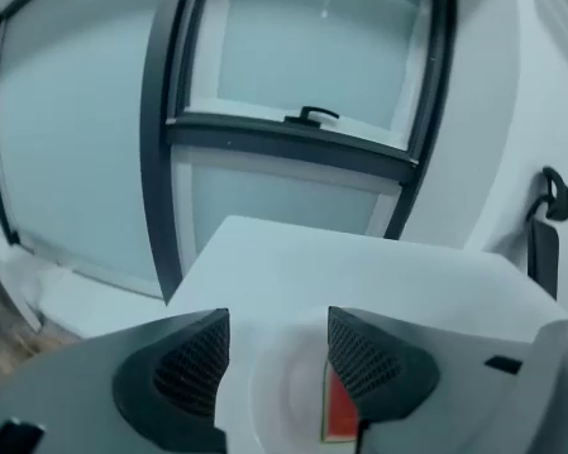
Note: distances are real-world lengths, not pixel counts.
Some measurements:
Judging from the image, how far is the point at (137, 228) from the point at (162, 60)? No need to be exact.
27 inches.

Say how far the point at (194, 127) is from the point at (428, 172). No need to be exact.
31 inches.

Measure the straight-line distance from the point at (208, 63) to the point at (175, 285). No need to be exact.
35 inches.

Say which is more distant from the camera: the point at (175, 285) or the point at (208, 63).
The point at (175, 285).

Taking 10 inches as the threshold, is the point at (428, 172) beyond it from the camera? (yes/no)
Yes.

